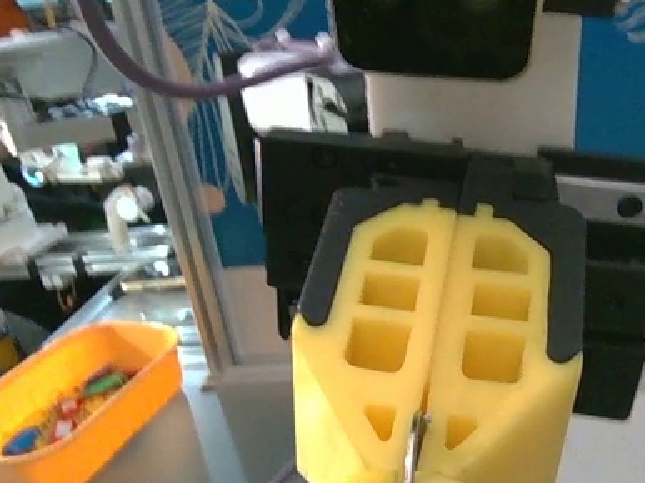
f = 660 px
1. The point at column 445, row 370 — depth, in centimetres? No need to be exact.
10
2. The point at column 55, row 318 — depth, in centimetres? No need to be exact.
129
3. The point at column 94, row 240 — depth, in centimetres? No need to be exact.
130
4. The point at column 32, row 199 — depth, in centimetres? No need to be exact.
132
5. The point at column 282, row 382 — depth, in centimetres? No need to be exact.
77
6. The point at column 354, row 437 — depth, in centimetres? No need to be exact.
10
